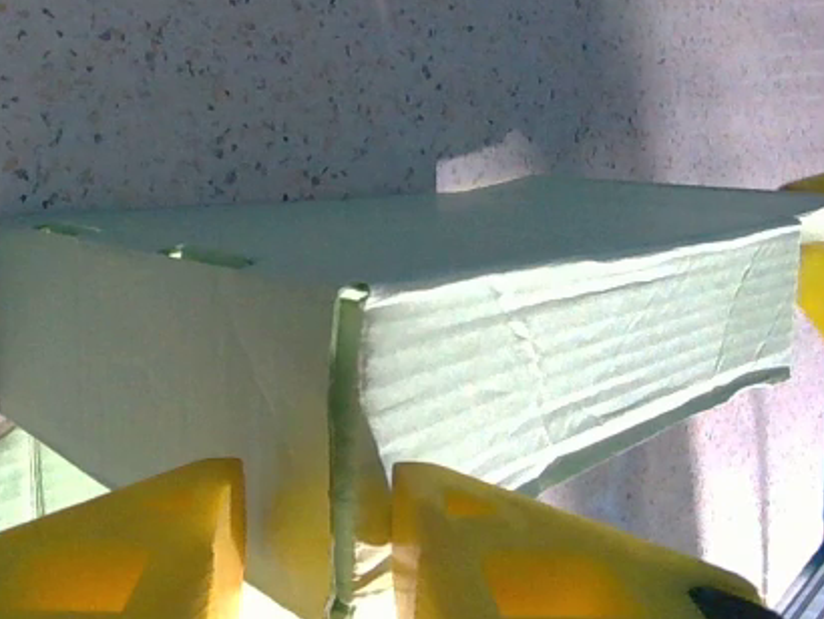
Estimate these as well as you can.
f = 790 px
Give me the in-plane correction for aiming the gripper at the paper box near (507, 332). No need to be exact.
27 mm to the right; 9 mm up.

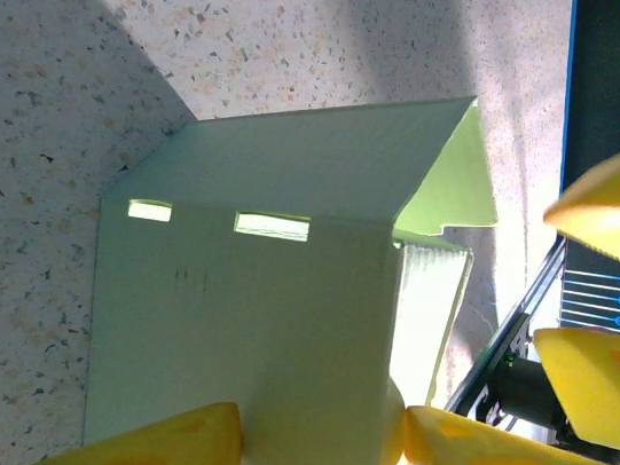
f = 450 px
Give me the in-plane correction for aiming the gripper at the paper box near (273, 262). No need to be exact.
9 mm to the left; 34 mm up.

